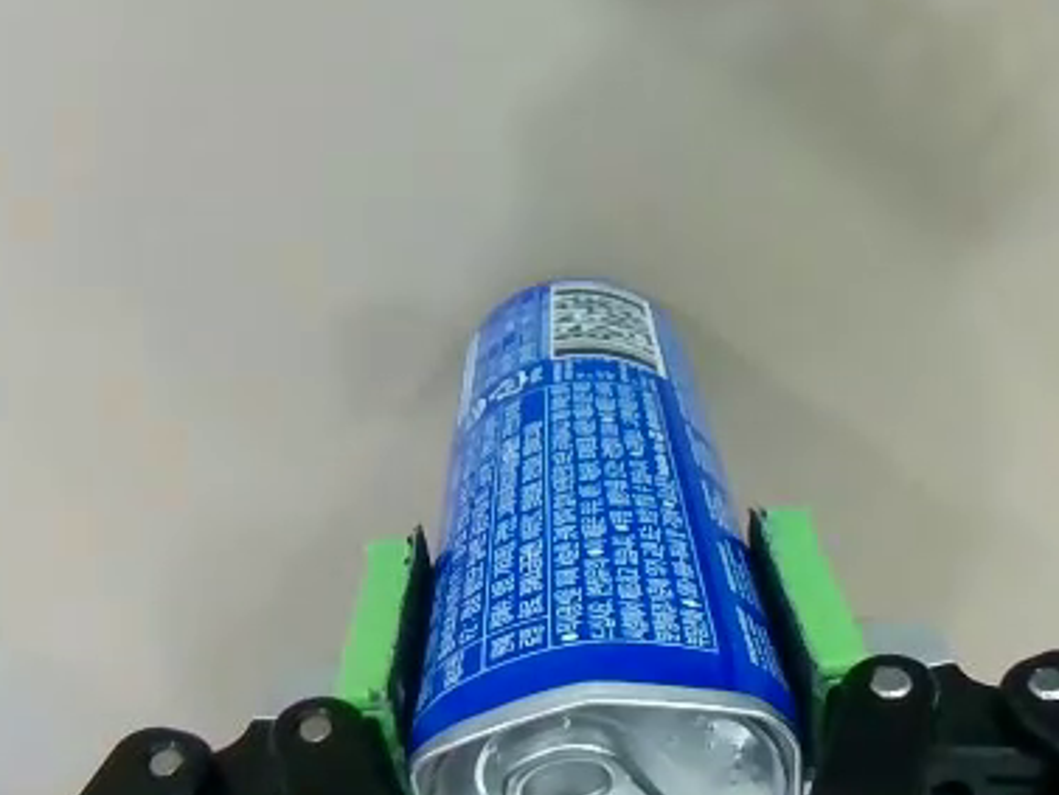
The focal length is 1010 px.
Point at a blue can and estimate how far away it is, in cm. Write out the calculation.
Pixel: (591, 509)
Edges: (431, 598), (759, 598)
Span in pixels = 759 - 431 = 328 px
True span ≈ 4.5 cm
Depth = focal length · true span / span in pixels = 1010 · 4.5 / 328 = 13.9 cm
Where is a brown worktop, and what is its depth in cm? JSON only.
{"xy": [74, 130], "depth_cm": 23.2}
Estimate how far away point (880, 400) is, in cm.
24.2
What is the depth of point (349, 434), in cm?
24.9
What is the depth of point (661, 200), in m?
0.232
